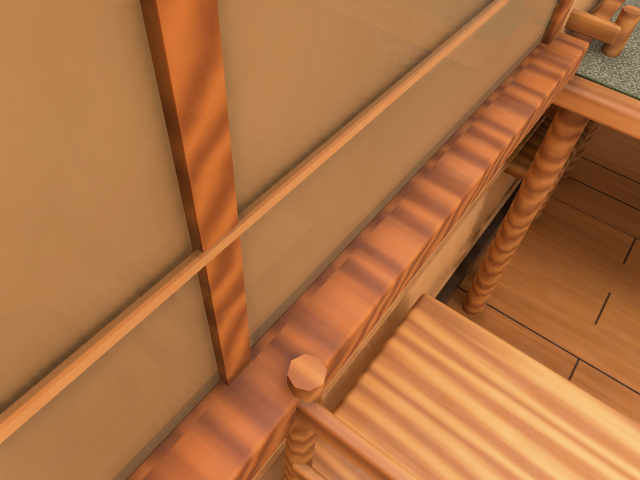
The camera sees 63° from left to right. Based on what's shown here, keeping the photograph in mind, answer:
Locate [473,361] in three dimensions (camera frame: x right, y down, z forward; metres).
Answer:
(0.261, 0.206, 0.891)

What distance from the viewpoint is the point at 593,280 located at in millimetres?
1622

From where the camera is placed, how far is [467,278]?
159.9cm

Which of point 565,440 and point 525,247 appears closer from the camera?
point 565,440

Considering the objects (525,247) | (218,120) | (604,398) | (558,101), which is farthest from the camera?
(525,247)

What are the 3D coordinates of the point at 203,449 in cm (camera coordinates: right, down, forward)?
(-9.3, 16.7, 41.9)

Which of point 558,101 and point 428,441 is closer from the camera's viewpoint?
point 428,441

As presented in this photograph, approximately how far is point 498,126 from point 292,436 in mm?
475

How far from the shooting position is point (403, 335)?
36.04 inches

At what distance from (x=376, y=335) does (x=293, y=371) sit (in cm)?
56.3

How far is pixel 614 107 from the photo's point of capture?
2.845 feet

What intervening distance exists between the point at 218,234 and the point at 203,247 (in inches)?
0.49

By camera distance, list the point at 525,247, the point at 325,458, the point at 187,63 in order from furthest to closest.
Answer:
the point at 525,247 > the point at 325,458 > the point at 187,63

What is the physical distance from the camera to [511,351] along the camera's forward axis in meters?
0.908

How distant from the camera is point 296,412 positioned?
1.519ft

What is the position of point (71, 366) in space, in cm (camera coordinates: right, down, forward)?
(-12.3, 6.2, 25.9)

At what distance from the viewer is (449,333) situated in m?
0.923

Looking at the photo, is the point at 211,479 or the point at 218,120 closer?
the point at 218,120

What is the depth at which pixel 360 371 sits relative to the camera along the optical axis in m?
1.047

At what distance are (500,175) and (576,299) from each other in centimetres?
55.7

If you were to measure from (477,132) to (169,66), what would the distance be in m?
0.556

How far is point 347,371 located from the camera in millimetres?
931

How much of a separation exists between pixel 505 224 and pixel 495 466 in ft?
2.003
